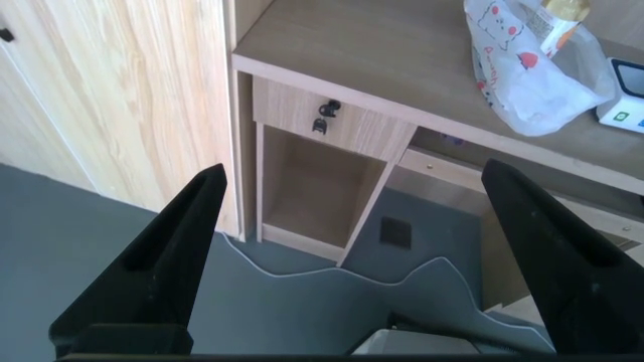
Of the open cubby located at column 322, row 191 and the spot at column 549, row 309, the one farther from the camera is the open cubby located at column 322, row 191.
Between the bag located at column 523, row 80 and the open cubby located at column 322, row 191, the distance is 711 mm.
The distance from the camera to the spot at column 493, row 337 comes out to 1039 mm.
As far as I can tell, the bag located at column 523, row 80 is 484 mm from the camera.
